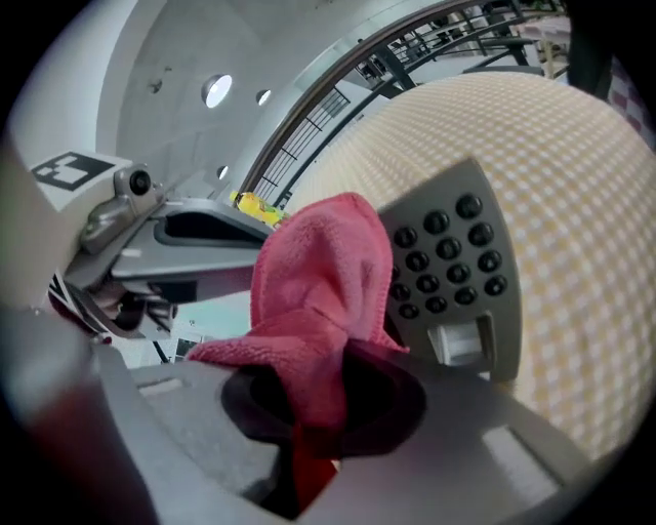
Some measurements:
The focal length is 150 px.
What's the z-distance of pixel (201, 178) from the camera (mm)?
Approximately 4040 mm.
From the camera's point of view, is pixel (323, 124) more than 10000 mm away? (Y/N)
N.
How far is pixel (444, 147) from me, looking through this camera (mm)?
Approximately 187 mm.
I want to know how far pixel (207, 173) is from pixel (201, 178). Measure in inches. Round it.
Approximately 19 in.
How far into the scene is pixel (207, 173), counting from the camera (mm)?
Approximately 4337 mm.
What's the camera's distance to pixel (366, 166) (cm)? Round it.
Approximately 35 cm.
